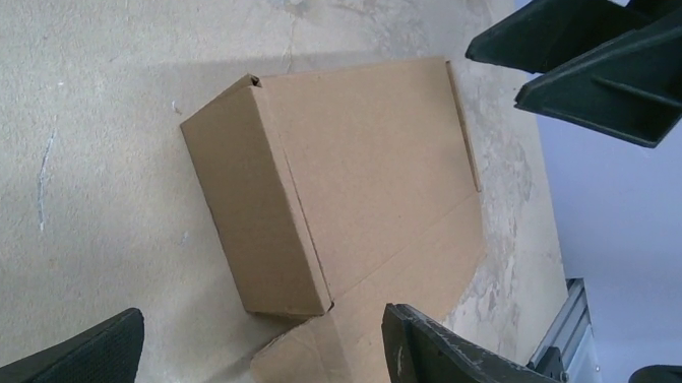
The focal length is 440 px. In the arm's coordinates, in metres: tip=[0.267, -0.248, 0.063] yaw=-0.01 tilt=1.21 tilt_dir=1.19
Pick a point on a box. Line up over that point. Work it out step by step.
Box: at (331, 154)
Going straight down, the gripper lands at: (185, 315)
Gap right in the image ≈ 0.032 m
Gap up in the image ≈ 0.065 m
Image right, in the arm's axes = (cos(yaw), sin(yaw)) = (cos(-0.01), sin(-0.01)) = (1.000, -0.010)
Image up, in the arm's axes = (-sin(yaw), cos(yaw)) = (0.010, 1.000)
Move = gap right × image right + gap up × image up = 0.032 × (1.000, -0.010) + 0.065 × (0.010, 1.000) = (0.033, 0.065) m
Goal = tip + move = (0.267, -0.248) + (0.033, 0.065) = (0.300, -0.183) m
Distance to move = √(0.033² + 0.065²) = 0.073 m
Already lined up (within 0.02 m)? 0.073 ≥ 0.02, so no
